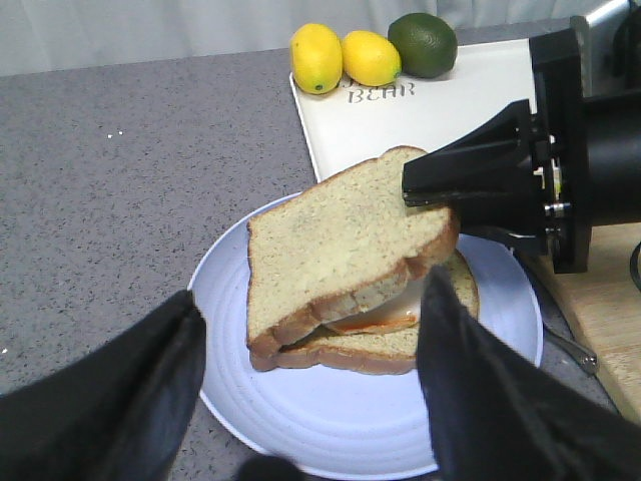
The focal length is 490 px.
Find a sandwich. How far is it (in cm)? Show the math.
Location: (337, 253)
Edge pixels: (247, 331), (458, 231)
Size in pixels = √((458 - 247)² + (331 - 231)²) = 233 px
Actual size ≈ 13.3 cm
Distance from the camera = focal length · actual size / size in pixels = 490 · 13.3 / 233 = 28.0 cm
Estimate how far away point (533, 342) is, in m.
0.290
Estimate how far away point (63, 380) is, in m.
0.075
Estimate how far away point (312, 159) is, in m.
0.460
